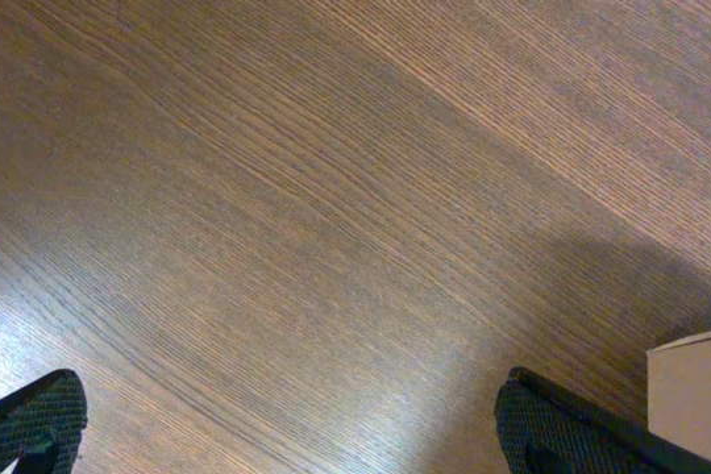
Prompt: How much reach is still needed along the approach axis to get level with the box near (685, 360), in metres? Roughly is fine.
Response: About 0.12 metres.

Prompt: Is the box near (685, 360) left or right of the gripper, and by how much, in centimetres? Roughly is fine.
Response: Right by 22 centimetres.

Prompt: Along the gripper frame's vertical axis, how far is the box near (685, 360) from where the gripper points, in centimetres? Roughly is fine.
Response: Down by 10 centimetres.

